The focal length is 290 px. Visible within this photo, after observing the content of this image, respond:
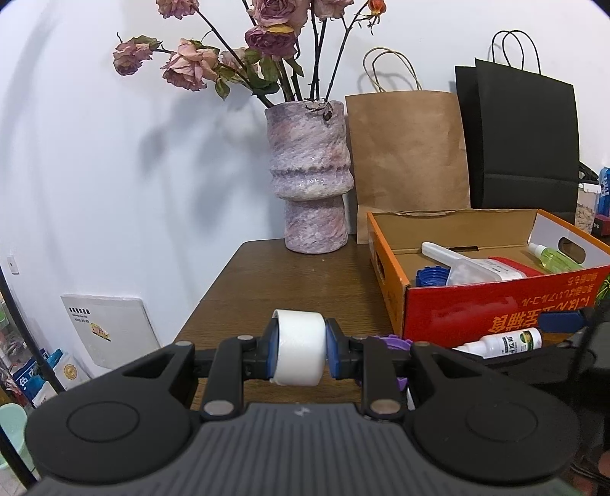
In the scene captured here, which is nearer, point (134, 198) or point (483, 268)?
point (483, 268)

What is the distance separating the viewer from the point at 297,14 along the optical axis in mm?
257

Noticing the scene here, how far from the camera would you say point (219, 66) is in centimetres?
32.7

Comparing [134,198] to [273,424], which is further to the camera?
[134,198]

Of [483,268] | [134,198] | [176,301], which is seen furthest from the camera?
[176,301]

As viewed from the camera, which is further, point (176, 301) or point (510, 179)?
point (176, 301)

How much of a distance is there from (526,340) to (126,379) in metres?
0.272

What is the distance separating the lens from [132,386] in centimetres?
6.0

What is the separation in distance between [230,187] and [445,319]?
1.573 ft

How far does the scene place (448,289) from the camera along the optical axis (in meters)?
0.201

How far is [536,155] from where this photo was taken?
1.173 ft

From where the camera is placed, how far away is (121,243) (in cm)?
64.3

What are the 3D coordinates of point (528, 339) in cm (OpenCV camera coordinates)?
(19.6, 7.3, 18.1)

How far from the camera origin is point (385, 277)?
30.0 cm

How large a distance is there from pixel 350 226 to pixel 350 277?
0.179 metres

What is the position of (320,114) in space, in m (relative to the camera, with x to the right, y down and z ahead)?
(0.026, -0.203, 0.376)

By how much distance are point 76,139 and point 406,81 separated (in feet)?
2.653

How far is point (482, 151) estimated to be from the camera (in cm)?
37.5

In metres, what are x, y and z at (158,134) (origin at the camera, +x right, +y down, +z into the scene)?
(-0.317, -0.263, 0.527)

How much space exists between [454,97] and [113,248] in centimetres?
86.5

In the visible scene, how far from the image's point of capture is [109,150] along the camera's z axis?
0.545 m

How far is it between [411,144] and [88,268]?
907 millimetres

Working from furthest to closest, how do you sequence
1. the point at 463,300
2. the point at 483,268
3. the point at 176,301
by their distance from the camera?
the point at 176,301 > the point at 483,268 > the point at 463,300
